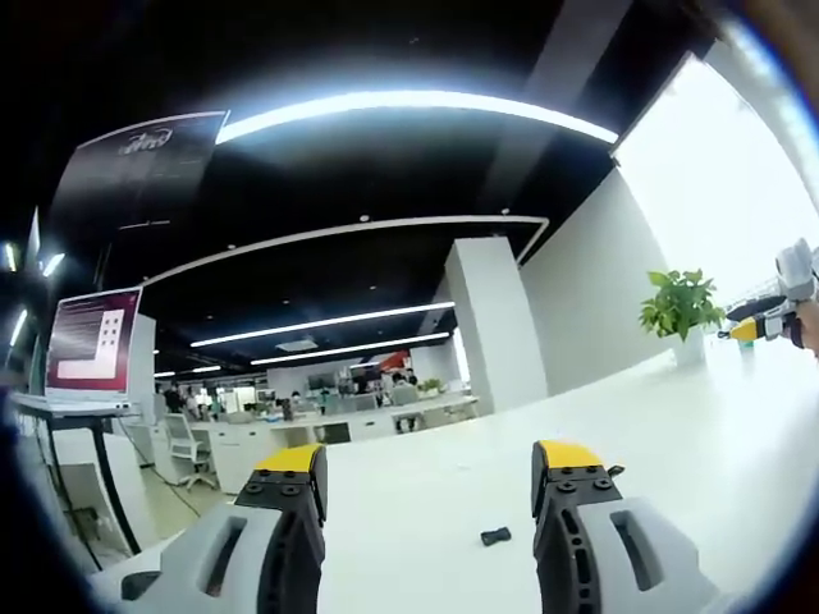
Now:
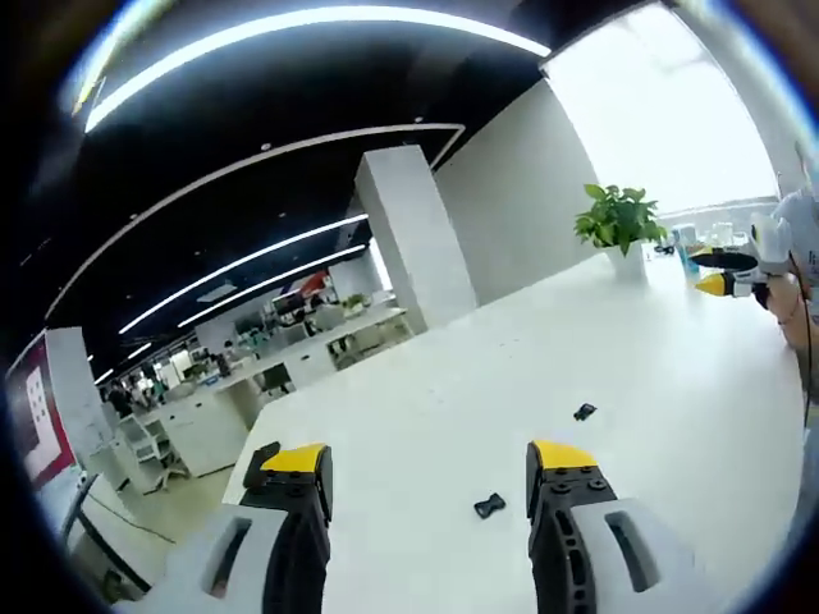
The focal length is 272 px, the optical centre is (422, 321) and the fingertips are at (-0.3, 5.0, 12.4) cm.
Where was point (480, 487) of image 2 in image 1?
[494, 523]
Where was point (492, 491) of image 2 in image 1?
[500, 526]
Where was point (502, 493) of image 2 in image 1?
[509, 527]
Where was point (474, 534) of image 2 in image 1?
[474, 556]
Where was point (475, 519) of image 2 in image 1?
[480, 547]
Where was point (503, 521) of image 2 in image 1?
[508, 548]
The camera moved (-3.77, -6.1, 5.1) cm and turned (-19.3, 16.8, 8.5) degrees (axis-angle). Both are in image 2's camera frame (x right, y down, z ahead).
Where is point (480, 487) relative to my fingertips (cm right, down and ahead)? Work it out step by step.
Match in image 1: (494, 523)
Lens distortion: too large to triangulate
Depth ≈ 25.5 cm
Right of the camera ≈ 6.4 cm
Down from the camera ≈ 18.4 cm
Offset = (right, down, depth) - fingertips = (6.4, 18.4, 25.5) - (-0.3, 5.0, 12.4) = (6.7, 13.4, 13.1) cm
Between the fingers? no
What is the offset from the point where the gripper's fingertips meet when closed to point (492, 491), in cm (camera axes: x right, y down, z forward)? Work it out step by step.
Match in image 1: (500, 526)
Lens distortion: too large to triangulate
Depth ≈ 24.2 cm
Right of the camera ≈ 7.4 cm
Down from the camera ≈ 18.2 cm
Offset = (right, down, depth) - fingertips = (7.4, 18.2, 24.2) - (-0.3, 5.0, 12.4) = (7.7, 13.2, 11.8) cm
Between the fingers? no
